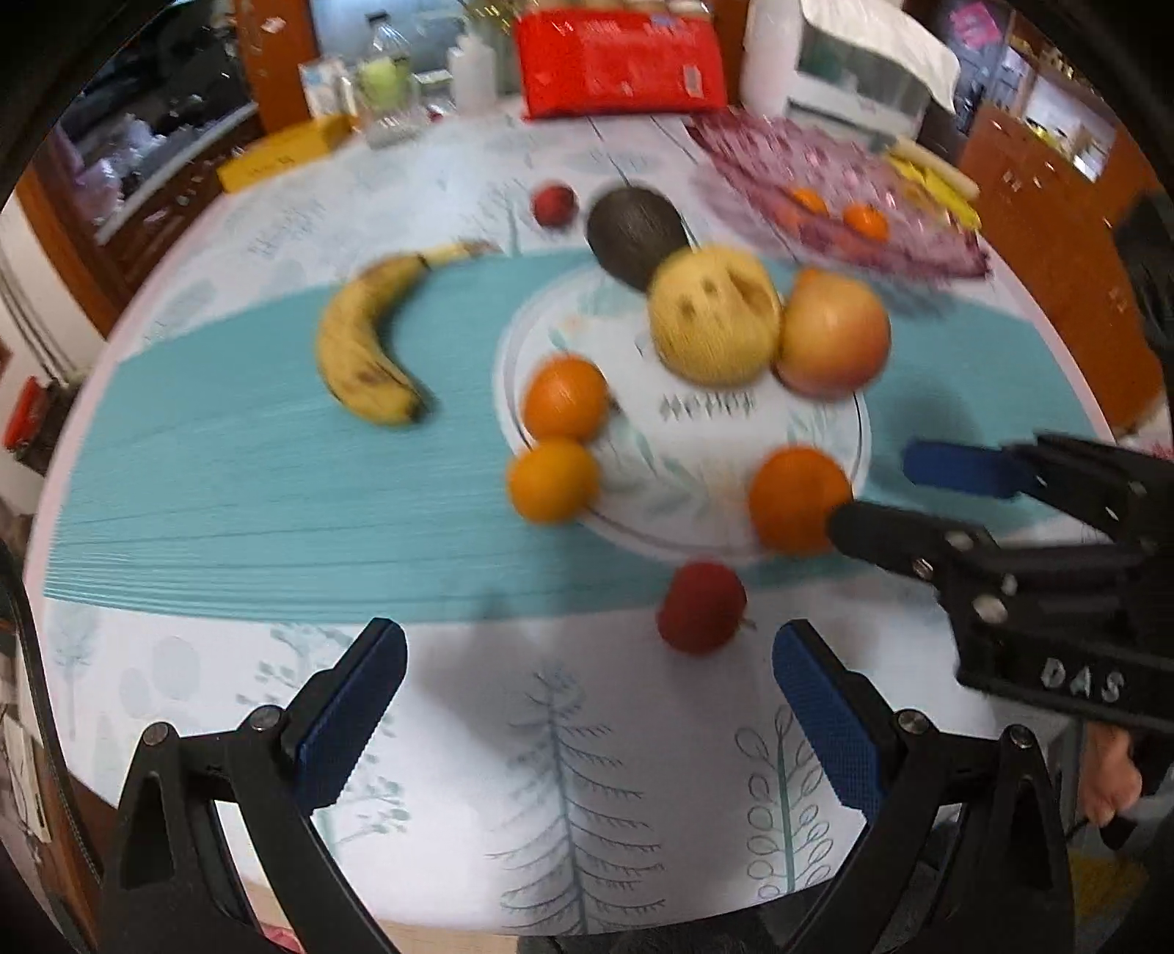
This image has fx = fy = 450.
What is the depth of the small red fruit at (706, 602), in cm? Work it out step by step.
Physical size ≈ 3.3 cm
Opposite edges: (684, 652), (723, 565)
Size in pixels = √((723 - 684)² + (652 - 565)²) = 95 px
Depth = focal length · physical size / size in pixels = 450 · 3.3 / 95 = 15.6 cm
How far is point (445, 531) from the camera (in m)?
0.18
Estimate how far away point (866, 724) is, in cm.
6.5
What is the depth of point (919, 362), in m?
0.24
